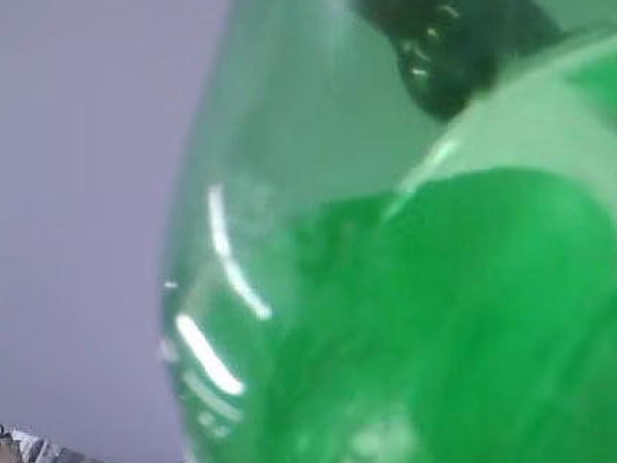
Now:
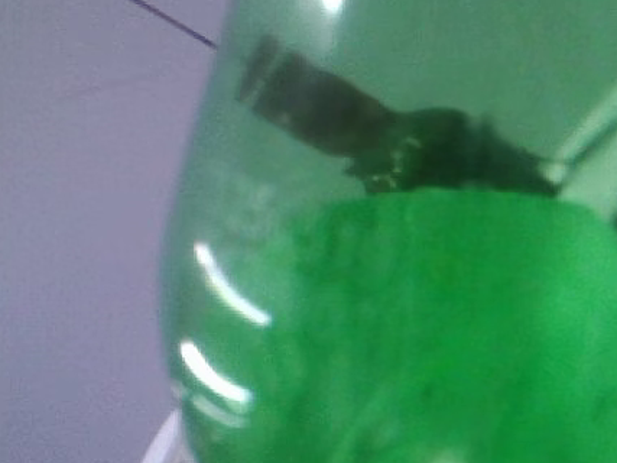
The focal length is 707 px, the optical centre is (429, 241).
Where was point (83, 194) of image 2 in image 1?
[108, 66]
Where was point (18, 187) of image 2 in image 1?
[42, 54]
